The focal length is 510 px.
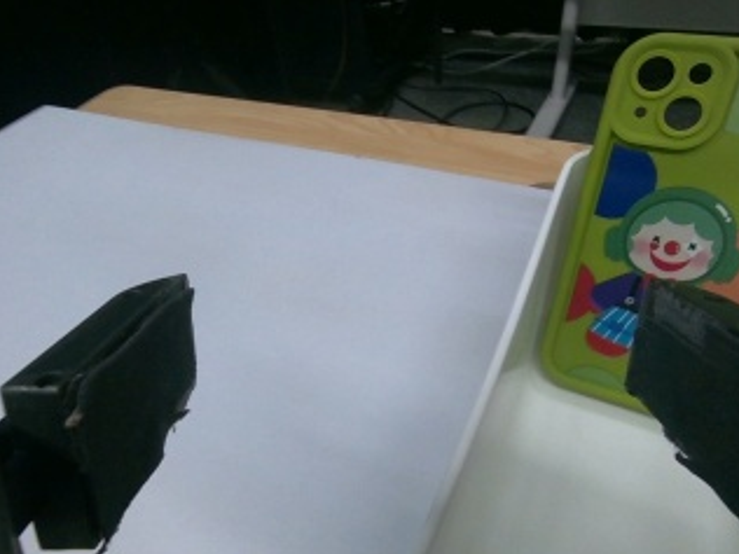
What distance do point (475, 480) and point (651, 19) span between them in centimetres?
157.8

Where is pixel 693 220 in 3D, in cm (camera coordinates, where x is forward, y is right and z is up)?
(20.0, 12.7, 2.2)

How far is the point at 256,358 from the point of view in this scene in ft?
0.92

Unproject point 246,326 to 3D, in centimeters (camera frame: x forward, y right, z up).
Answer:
(29.7, -7.2, -2.9)

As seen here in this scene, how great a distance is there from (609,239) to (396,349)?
0.12m

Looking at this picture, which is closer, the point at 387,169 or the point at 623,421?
the point at 623,421

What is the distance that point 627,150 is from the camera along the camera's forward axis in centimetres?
20.4

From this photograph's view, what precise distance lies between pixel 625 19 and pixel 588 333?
1.52 metres

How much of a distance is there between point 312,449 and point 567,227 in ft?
0.51

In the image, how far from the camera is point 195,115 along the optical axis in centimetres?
53.2

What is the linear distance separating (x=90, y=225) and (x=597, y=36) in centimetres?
196.4

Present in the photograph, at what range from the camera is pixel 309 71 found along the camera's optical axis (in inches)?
60.54

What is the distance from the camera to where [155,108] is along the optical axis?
555 millimetres

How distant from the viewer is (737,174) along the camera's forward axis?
0.627ft

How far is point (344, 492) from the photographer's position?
0.734 ft

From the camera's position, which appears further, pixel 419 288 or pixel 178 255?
pixel 178 255

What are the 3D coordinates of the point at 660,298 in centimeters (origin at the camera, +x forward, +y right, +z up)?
(8.5, 4.8, -0.4)

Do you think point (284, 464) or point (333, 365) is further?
point (333, 365)

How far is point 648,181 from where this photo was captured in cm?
20.4

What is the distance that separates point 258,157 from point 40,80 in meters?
1.02

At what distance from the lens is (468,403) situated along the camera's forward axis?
247 mm

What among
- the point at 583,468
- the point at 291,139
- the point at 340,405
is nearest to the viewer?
the point at 583,468

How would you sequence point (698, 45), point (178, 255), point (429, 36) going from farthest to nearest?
point (429, 36)
point (178, 255)
point (698, 45)
